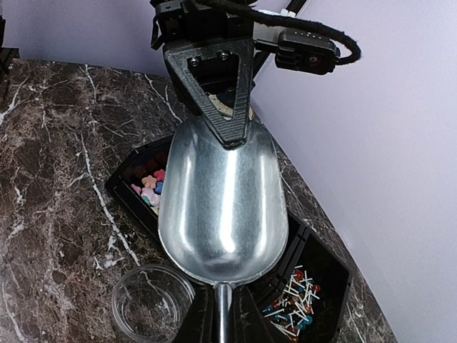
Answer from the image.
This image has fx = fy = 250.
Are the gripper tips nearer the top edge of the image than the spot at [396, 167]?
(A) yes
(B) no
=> (B) no
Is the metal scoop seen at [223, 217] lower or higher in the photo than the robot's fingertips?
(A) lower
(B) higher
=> (B) higher
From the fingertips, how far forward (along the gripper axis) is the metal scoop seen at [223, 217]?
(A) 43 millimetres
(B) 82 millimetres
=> (A) 43 millimetres
